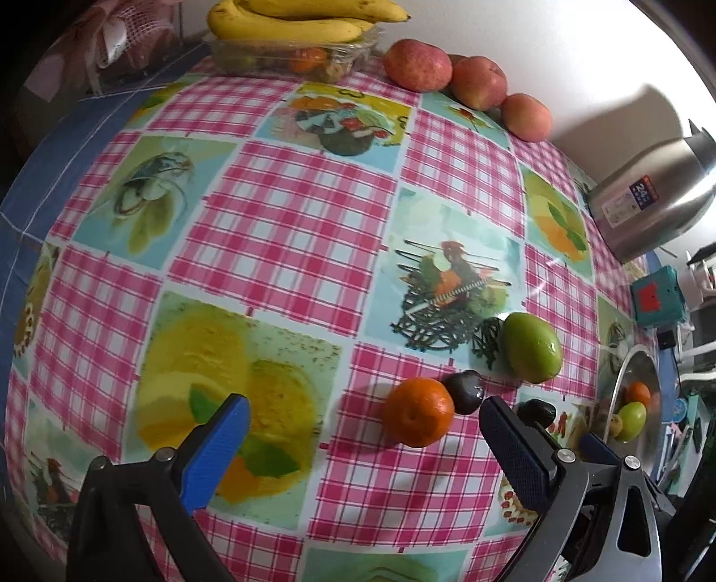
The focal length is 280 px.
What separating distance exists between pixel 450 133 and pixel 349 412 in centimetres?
26.8

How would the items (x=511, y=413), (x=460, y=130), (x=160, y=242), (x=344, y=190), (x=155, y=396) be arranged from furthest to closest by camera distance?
(x=460, y=130)
(x=344, y=190)
(x=160, y=242)
(x=155, y=396)
(x=511, y=413)

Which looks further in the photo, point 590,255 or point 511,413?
point 590,255

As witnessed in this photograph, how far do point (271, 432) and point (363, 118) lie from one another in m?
0.254

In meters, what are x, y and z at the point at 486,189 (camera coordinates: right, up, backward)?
(0.111, 0.113, -0.212)

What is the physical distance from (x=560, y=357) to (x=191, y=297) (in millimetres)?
238

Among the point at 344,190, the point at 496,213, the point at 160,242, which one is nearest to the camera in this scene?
the point at 160,242

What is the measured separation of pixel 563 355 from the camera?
0.634ft

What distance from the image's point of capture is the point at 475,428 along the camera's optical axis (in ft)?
0.524

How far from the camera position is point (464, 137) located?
0.747 feet

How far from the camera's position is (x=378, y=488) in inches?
5.42

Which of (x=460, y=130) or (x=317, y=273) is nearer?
(x=317, y=273)

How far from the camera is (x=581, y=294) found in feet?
0.714

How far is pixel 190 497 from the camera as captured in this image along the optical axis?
0.179 ft

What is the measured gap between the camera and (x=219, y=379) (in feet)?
0.437

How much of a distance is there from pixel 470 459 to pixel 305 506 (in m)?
0.107

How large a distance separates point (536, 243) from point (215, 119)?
1.023 feet

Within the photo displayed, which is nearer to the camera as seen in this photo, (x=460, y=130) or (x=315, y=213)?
(x=315, y=213)

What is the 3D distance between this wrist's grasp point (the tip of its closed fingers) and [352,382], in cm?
2.1

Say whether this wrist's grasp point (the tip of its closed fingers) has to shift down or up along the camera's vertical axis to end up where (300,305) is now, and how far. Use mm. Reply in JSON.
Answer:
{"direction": "up", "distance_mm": 40}

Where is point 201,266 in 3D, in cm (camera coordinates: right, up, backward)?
(-9.8, 3.0, -14.4)

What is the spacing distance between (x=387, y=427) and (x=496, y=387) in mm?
89

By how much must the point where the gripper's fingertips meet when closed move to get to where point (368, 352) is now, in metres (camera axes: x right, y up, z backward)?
(0.004, 0.013, -0.026)

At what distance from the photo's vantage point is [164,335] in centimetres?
13.0

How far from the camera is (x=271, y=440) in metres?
0.132

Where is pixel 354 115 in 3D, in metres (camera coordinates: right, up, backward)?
(-0.007, 0.180, -0.201)

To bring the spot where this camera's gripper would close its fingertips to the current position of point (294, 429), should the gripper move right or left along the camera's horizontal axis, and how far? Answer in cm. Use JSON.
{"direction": "left", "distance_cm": 3.7}
